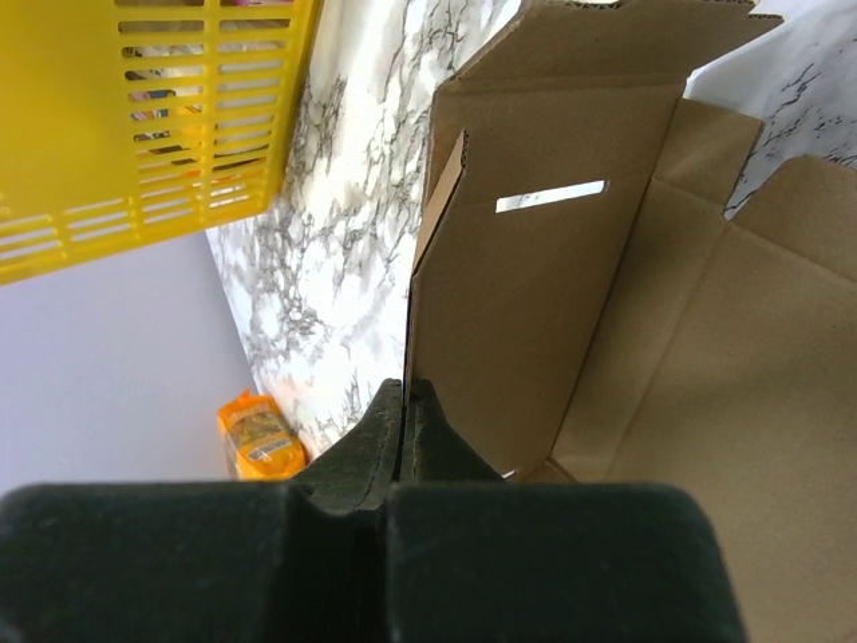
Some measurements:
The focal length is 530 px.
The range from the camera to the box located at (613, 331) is 18 cm.
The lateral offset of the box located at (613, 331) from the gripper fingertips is 7 cm right.
